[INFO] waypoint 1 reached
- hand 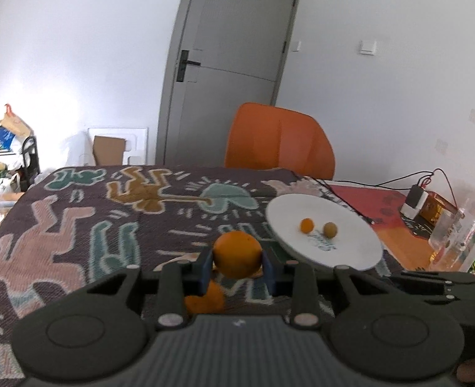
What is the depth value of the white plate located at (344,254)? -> 342 millimeters
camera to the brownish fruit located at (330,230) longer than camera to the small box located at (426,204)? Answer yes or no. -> no
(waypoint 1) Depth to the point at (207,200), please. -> 415 millimeters
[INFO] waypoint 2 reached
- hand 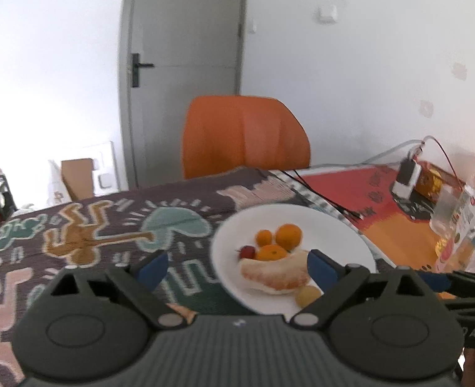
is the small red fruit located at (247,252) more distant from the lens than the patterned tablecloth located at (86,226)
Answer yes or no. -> no
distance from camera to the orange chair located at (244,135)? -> 795 millimeters
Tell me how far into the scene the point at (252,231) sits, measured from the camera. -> 319 millimeters
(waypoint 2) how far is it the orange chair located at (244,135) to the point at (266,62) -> 833 millimeters
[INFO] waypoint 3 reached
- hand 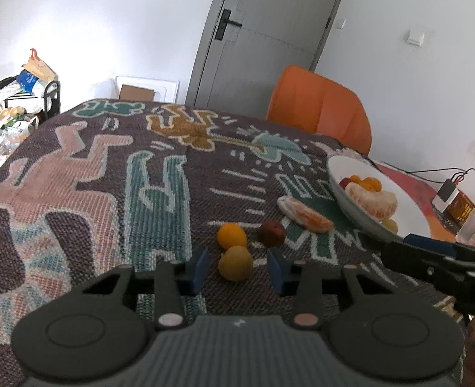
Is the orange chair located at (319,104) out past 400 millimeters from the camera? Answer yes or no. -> yes
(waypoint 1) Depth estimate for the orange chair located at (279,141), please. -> 887 millimeters
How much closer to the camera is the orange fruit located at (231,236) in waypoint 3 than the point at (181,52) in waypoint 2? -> 1162 millimeters
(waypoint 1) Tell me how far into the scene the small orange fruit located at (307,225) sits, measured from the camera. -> 373 millimeters
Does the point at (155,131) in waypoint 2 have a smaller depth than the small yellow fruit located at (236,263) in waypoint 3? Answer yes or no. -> no
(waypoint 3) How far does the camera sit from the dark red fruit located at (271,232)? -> 203 millimeters
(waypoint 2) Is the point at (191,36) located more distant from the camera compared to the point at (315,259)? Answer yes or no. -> yes
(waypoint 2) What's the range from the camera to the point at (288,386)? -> 35 millimeters
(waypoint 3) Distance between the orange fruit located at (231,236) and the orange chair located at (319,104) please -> 777 millimeters
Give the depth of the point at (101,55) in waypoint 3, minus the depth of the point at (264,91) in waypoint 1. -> -528 millimeters
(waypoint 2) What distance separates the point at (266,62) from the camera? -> 1309 millimeters
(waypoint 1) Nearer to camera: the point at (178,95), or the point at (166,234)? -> the point at (166,234)
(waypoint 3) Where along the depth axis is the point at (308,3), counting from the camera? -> 1219 millimeters
